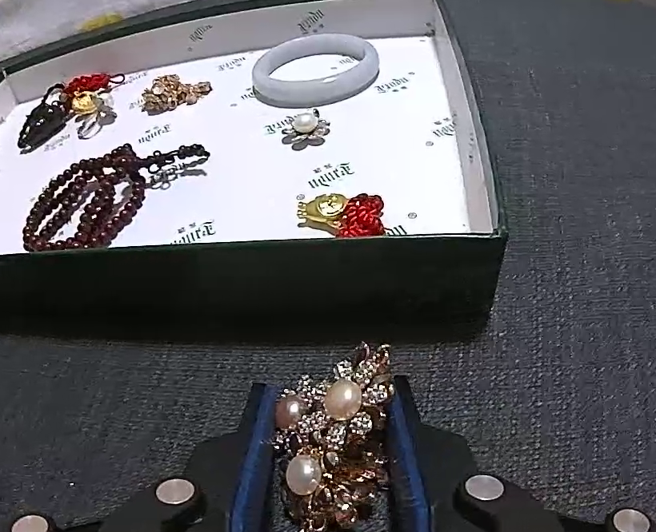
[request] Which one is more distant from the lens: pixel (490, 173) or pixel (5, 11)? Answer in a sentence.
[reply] As for pixel (490, 173) and pixel (5, 11), the farther away is pixel (5, 11).
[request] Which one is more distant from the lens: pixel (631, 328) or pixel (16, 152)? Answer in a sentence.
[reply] As for pixel (631, 328) and pixel (16, 152), the farther away is pixel (16, 152).
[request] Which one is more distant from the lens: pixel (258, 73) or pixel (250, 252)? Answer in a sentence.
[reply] As for pixel (258, 73) and pixel (250, 252), the farther away is pixel (258, 73).
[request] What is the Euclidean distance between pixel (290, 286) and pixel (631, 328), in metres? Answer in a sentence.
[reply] Pixel (631, 328) lies at a distance from pixel (290, 286) of about 0.105m.
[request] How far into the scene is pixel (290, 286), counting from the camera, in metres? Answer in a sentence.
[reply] The estimated depth of pixel (290, 286) from the camera is 0.137m.
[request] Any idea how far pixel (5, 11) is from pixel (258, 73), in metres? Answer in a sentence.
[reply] Going straight from pixel (5, 11) to pixel (258, 73) covers 0.576m.
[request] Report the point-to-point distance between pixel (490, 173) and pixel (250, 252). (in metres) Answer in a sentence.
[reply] The distance separating pixel (490, 173) and pixel (250, 252) is roughly 0.072m.
